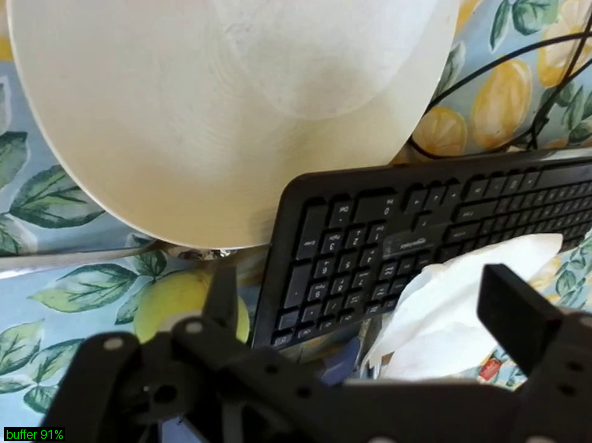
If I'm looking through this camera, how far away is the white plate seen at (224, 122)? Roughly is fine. 23 centimeters
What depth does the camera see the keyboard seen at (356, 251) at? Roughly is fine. 29 centimeters
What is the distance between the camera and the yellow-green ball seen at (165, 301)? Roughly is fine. 23 centimeters
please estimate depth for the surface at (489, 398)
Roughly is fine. 9 centimeters
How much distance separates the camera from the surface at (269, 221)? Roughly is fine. 26 centimeters
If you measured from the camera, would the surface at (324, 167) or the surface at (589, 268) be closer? the surface at (324, 167)
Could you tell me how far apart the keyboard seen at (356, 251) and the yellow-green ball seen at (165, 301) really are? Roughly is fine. 12 centimeters
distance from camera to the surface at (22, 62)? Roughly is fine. 15 centimeters
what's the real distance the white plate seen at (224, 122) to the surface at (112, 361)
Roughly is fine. 16 centimeters
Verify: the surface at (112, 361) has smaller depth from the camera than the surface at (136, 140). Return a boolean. true
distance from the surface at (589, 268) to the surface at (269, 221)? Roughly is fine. 57 centimeters
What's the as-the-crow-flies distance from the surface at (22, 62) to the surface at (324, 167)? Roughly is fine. 17 centimeters
